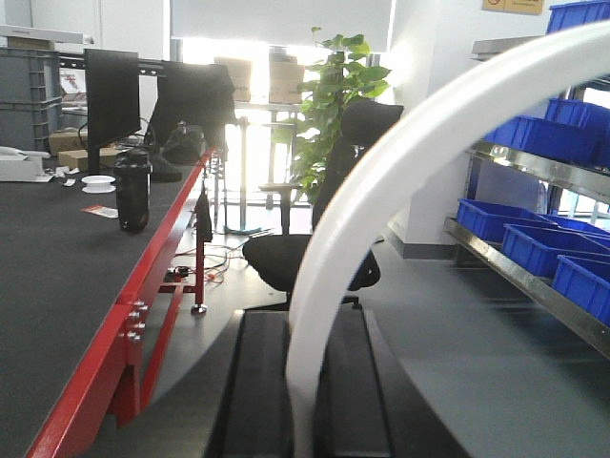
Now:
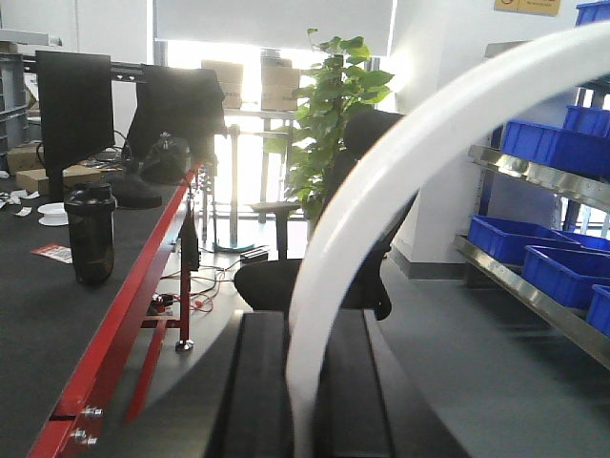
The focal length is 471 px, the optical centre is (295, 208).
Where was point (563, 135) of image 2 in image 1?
[544, 124]
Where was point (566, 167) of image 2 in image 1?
[544, 153]
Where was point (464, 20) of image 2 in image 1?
[457, 18]
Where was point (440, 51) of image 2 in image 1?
[435, 47]
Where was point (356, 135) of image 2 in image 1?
[355, 125]
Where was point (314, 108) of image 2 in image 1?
[316, 101]
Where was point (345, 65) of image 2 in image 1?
[346, 61]
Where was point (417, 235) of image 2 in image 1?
[411, 218]
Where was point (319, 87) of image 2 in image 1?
[322, 81]
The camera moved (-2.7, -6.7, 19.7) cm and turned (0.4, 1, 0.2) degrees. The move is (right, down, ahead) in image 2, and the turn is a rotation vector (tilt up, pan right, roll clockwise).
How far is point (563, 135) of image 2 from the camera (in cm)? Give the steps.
Same point in image 1: (544, 124)
Lens distortion: small
Without the rotation = (544, 124) rotated by (-0.4, -1, -0.2) degrees = (533, 127)
Parallax in x = 533 − 563 = -30 px
Pixels from centre = 533 − 295 = 238 px
Depth = (focal length × move right − pixels from centre × move ahead) / parallax = (471 × (-2.7) − 238 × 19.7) / (-30) = (-1271.7 − 4688.6) / (-30) = -5960.3 / (-30) = 198.7 cm
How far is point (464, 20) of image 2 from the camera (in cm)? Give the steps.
Same point in image 1: (457, 18)
Lens distortion: small
Without the rotation = (457, 18) rotated by (-0.4, -1, -0.2) degrees = (447, 22)
Parallax in x = 447 − 464 = -17 px
Pixels from centre = 447 − 295 = 152 px
Depth = (focal length × move right − pixels from centre × move ahead) / parallax = (471 × (-2.7) − 152 × 19.7) / (-17) = (-1271.7 − 2994.4) / (-17) = -4266.1 / (-17) = 250.9 cm
